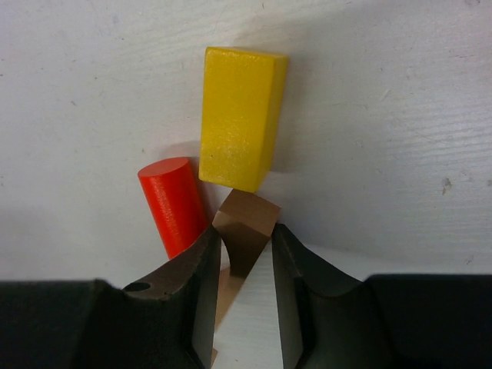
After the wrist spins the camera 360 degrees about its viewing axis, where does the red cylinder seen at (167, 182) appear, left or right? left
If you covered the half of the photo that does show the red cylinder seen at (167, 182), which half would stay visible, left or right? right
